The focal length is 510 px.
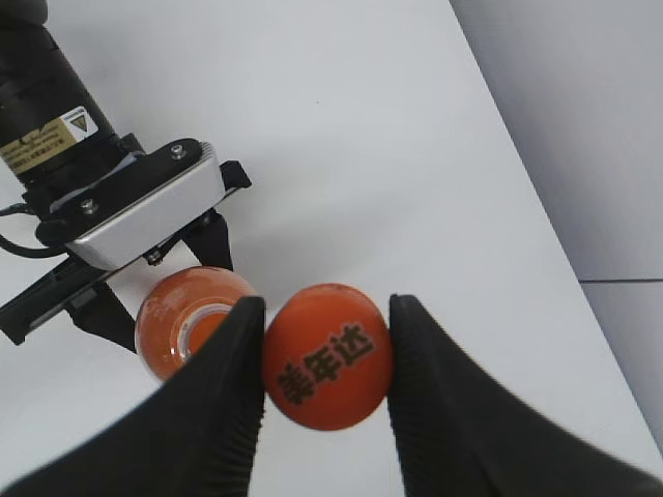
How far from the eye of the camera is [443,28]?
510 millimetres

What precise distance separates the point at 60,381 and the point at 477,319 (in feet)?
1.158

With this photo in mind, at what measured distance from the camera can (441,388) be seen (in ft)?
0.262

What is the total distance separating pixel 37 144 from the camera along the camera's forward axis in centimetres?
25.4

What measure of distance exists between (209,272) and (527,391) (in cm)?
37.2

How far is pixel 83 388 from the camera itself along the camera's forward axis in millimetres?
378

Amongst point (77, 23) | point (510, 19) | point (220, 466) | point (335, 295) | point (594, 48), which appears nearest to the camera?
point (220, 466)

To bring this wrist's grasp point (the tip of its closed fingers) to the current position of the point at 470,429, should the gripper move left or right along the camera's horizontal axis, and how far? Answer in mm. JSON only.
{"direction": "right", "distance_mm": 20}

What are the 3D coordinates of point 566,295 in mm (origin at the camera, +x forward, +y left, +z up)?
(517, -235, -67)

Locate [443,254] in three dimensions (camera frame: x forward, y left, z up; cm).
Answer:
(48.1, -10.4, -2.4)

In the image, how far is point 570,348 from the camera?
0.510m

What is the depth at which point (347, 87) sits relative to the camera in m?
0.471

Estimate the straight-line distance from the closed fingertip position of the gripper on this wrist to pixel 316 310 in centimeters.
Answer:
1.5

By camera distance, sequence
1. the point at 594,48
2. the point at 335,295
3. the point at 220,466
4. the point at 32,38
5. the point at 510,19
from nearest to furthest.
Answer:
the point at 220,466
the point at 335,295
the point at 32,38
the point at 594,48
the point at 510,19

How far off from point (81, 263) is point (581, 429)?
47.6 centimetres

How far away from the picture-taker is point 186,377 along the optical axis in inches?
3.31

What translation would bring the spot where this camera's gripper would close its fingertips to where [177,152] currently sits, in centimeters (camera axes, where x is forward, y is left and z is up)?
(11.1, 7.0, 6.0)

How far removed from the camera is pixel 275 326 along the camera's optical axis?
0.359ft

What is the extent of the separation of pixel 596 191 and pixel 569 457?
537 millimetres

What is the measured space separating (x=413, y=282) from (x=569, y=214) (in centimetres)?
23.0

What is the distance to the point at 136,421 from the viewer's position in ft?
0.236

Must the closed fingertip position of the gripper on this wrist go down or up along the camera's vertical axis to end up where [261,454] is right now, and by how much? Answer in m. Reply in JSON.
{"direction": "down", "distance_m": 0.156}

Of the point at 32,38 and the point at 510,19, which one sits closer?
the point at 32,38

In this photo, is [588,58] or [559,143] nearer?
[588,58]

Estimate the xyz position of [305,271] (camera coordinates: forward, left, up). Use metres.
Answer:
(0.440, 0.025, -0.037)

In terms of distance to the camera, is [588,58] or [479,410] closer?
[479,410]

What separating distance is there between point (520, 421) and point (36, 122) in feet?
0.859
